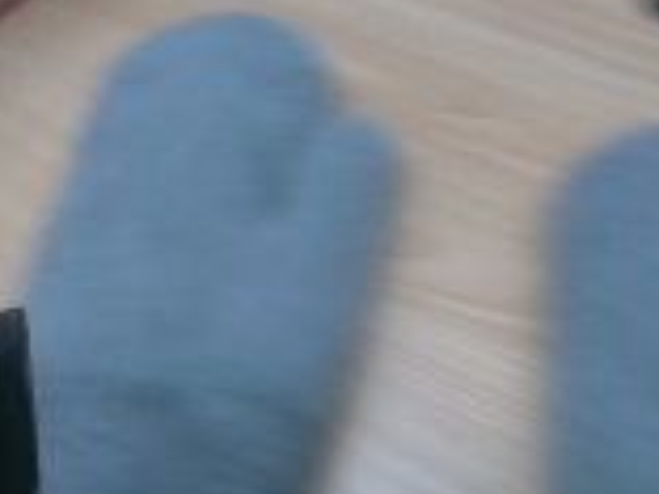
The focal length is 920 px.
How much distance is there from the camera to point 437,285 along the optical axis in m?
0.273

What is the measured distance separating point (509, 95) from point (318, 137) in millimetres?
84

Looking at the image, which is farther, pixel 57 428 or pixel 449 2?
pixel 449 2

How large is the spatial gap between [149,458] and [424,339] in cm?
9.1

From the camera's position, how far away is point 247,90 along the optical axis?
293 millimetres

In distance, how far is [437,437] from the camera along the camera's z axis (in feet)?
0.784

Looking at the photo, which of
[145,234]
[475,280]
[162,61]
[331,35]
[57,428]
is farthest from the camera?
[331,35]

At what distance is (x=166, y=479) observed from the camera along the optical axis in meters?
0.199

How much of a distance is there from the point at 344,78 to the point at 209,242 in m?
0.117

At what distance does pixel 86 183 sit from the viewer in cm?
27.2

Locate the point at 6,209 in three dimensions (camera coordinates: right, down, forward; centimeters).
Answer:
(-10.7, -1.2, 30.4)

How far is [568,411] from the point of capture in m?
0.221

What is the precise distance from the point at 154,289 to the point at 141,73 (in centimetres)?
9.7

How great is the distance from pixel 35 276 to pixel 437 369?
114 mm

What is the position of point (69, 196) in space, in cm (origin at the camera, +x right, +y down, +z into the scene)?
(-7.7, -1.5, 27.2)

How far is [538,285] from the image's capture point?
272 millimetres

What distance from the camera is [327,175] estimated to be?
270 millimetres

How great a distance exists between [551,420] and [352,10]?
197mm

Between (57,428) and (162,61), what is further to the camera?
(162,61)

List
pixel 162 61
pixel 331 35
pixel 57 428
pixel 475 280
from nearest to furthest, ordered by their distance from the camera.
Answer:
pixel 57 428, pixel 475 280, pixel 162 61, pixel 331 35

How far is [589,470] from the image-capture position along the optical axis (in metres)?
0.207

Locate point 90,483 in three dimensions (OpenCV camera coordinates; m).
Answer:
(-0.052, 0.052, 0.196)

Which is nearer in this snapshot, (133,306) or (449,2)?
(133,306)
